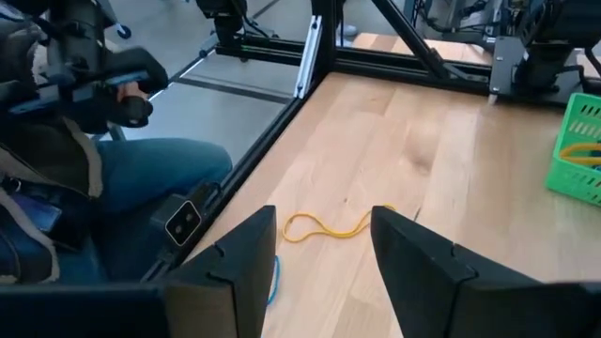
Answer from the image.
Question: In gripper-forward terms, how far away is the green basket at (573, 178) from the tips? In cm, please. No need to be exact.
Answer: 22 centimetres

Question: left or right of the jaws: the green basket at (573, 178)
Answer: Right

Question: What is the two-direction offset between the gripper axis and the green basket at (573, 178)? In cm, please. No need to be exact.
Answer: 30 centimetres right; 8 centimetres down

